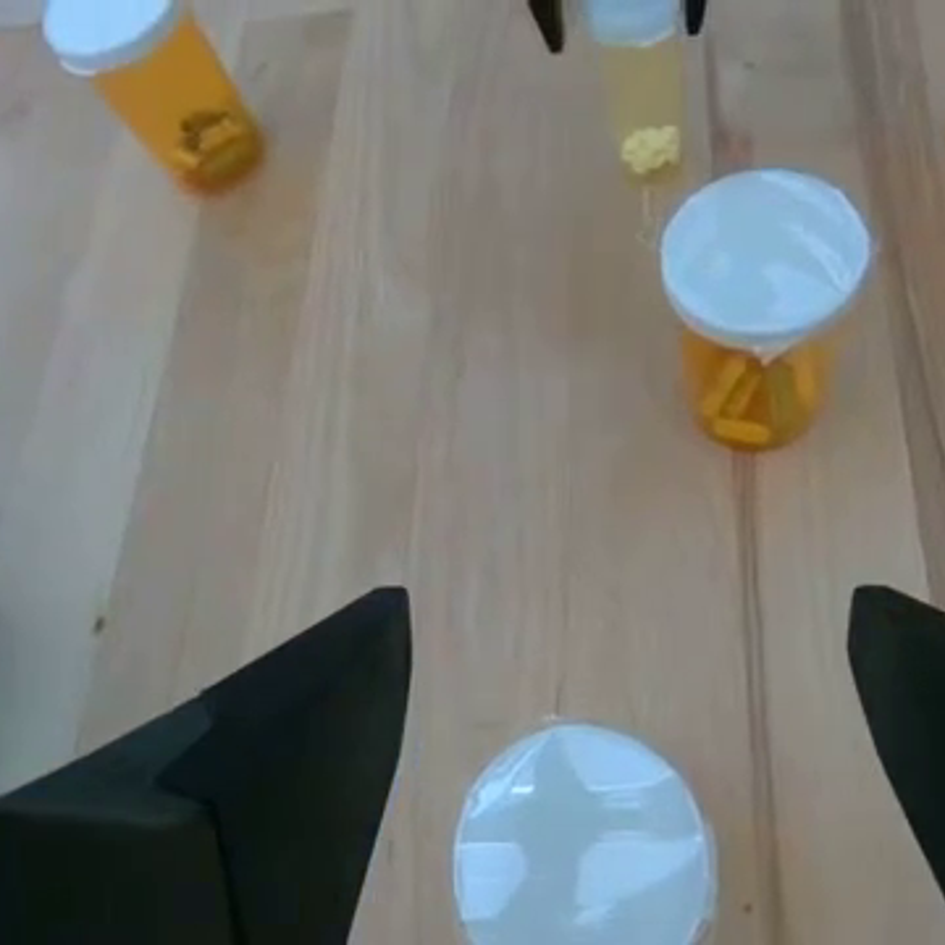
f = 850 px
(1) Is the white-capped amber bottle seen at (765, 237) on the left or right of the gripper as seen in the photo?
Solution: Right.
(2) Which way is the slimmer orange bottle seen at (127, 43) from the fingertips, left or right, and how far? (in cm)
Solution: Left 14.2 cm.
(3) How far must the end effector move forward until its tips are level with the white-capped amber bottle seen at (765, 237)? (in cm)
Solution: 9.8 cm.
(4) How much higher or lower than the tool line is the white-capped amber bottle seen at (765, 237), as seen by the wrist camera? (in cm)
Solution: Up 4.2 cm.
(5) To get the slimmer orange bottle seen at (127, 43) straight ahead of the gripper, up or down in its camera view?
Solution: Up.
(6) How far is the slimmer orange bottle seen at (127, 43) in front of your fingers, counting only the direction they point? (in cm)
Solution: 18.8 cm.
